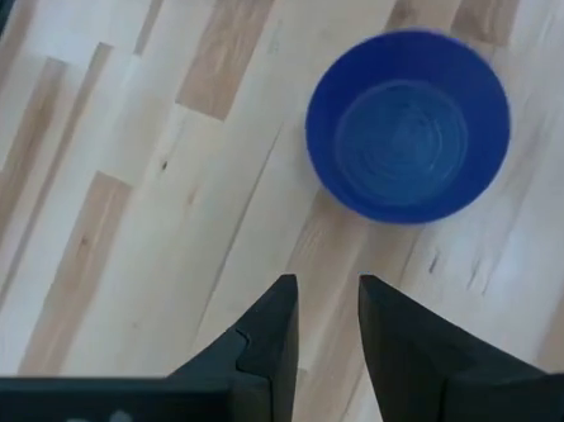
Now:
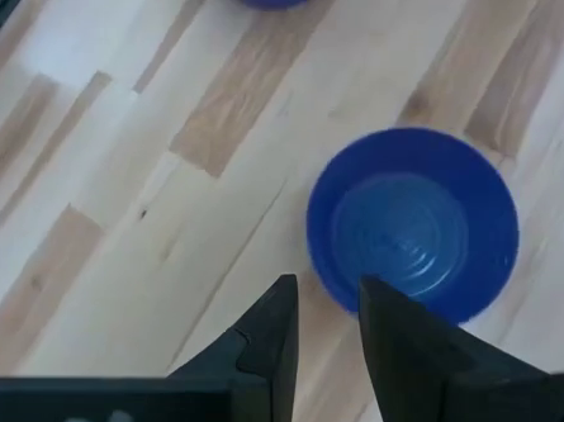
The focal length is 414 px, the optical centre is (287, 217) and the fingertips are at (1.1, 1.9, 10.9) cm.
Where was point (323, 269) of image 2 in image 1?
[334, 186]
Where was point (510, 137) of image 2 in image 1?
[499, 25]
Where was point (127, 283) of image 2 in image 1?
[161, 230]
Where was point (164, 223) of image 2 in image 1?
[184, 171]
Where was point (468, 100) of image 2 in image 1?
out of view
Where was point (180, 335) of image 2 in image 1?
[211, 275]
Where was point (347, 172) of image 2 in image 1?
[341, 89]
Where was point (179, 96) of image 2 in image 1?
[176, 51]
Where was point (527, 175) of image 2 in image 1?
[522, 58]
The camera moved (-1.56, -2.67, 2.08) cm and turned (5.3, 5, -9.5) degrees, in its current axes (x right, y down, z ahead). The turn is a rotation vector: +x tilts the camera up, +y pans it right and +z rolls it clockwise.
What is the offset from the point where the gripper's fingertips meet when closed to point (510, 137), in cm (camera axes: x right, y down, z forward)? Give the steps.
Same point in image 1: (499, 25)
Lens distortion: small
Without the rotation = (499, 25) rotated by (-5.3, -5, 9.5) degrees = (473, 108)
Disparity in x = 473 - 510 = -37 px
Pixels from centre = 473 - 287 = 186 px
Depth = (focal length * move right - pixels from centre * move ahead) / disparity = (414 * (-1.56) - 186 * 2.08) / (-37) = (-645.84 - 386.88) / (-37) = -1032.72 / (-37) = 27.9 cm
Right of the camera = (x - centre x) * depth / focal length = (510 - 287) * 27.9 / 414 = 15.0 cm
Down from the camera = (y - centre y) * depth / focal length = (137 - 217) * 27.9 / 414 = -5.4 cm
Offset = (right, down, depth) - fingertips = (15.0, -5.4, 27.9) - (1.1, 1.9, 10.9) = (13.9, -7.3, 17.0) cm
Between the fingers? no
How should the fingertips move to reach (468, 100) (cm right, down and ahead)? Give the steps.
Same point in image 1: out of view, so can't triangulate
Depth ~ 29.2 cm
Right of the camera = (x - centre x) * depth / focal length = (468 - 287) * 29.2 / 414 = 12.8 cm
Down from the camera = (y - centre y) * depth / focal length = (100 - 217) * 29.2 / 414 = -8.3 cm
Offset = (right, down, depth) - fingertips = (12.8, -8.3, 29.2) - (1.1, 1.9, 10.9) = (11.7, -10.2, 18.3) cm
Between the fingers? no
